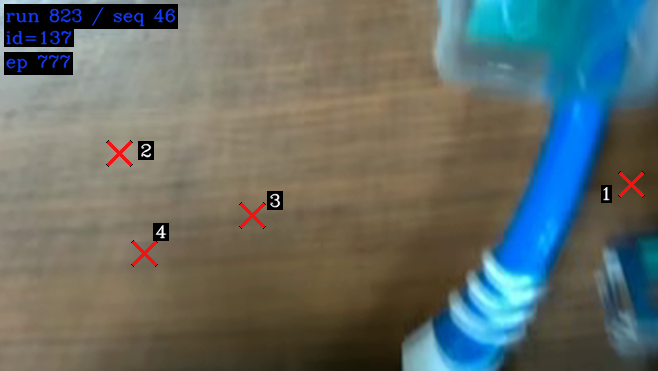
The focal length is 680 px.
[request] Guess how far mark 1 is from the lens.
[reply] about 9.6 cm
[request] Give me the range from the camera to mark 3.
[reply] about 10.1 cm
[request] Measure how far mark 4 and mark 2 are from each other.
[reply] about 1.6 cm
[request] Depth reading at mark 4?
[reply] about 10.4 cm
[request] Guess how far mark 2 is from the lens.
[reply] about 9.9 cm
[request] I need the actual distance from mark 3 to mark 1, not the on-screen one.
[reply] about 5.4 cm
